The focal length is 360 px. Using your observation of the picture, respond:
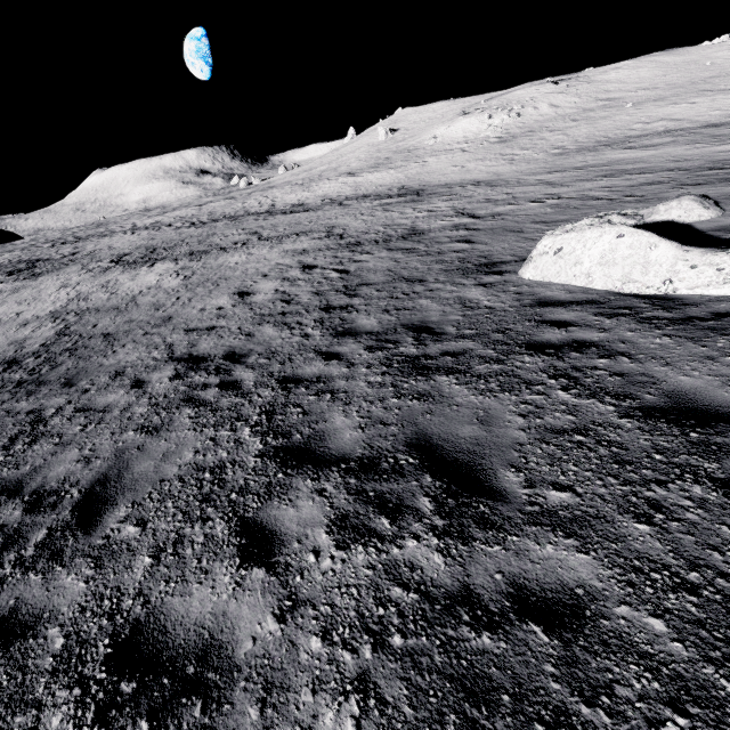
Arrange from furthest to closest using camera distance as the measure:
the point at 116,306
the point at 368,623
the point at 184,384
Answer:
1. the point at 116,306
2. the point at 184,384
3. the point at 368,623

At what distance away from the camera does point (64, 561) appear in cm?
351

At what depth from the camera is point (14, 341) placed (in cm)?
1332

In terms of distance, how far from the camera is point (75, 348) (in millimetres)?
11102

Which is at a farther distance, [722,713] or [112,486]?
[112,486]

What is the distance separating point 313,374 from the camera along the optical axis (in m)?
6.35

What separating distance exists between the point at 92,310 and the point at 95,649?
16.2 m

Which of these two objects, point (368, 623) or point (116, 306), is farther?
point (116, 306)

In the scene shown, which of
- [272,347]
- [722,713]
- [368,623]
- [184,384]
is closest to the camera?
[722,713]

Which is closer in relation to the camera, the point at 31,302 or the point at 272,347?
the point at 272,347

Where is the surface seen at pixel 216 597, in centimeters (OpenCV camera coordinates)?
(-117, 182, 286)

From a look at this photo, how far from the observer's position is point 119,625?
2.80 metres

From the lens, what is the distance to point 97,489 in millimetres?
4469

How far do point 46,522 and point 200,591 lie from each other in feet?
8.28

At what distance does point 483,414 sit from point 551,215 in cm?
1438

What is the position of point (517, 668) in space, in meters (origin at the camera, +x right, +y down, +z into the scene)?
(0.87, 1.73, 2.08)

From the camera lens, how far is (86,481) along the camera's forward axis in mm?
4676

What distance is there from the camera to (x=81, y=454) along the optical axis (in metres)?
5.35

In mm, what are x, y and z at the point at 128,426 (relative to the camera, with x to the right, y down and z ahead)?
(-3827, 987, 5902)

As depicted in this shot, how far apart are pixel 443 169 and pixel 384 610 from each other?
42971mm

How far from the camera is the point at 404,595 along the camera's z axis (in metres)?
2.59

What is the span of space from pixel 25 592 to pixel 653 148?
124 feet

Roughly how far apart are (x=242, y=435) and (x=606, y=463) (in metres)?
4.21
